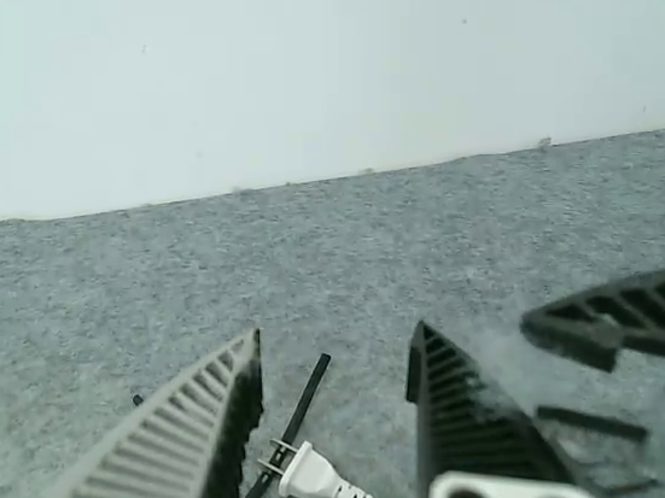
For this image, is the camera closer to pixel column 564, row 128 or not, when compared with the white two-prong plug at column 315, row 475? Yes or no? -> no
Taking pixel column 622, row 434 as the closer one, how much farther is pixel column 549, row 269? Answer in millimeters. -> around 114 mm
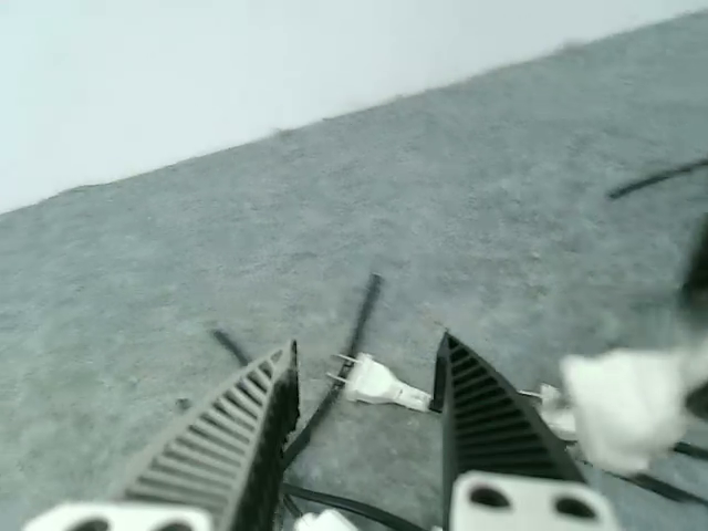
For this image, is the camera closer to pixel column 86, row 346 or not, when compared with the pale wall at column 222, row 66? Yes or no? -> yes
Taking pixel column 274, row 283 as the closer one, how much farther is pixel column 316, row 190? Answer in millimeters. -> around 65 mm
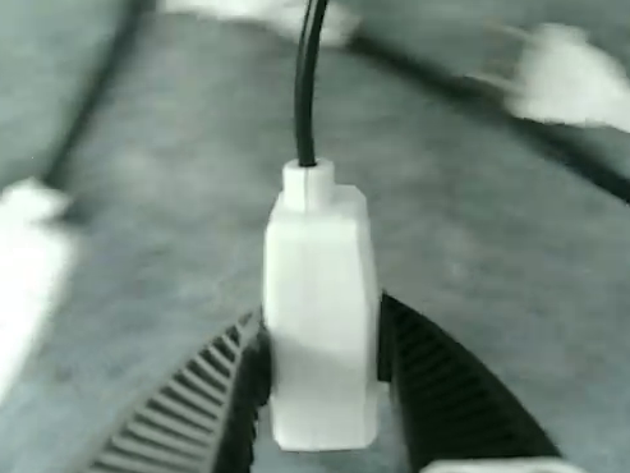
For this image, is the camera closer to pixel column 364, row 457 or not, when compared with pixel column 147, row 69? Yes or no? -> no
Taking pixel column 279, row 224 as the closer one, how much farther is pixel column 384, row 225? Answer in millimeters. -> around 42 mm
